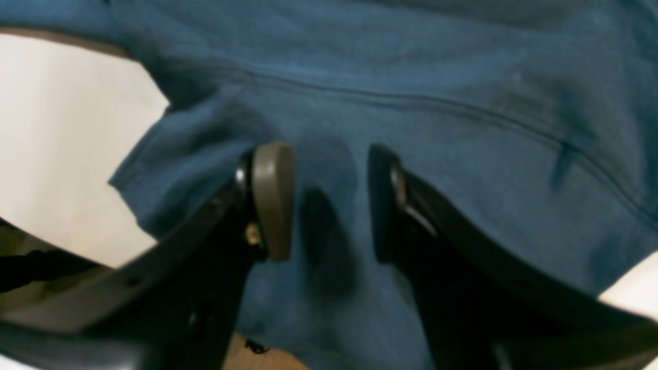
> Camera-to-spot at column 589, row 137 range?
15.6 cm
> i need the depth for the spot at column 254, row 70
15.6 cm
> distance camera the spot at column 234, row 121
15.1 cm
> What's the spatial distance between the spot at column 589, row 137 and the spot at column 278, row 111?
17.4 cm
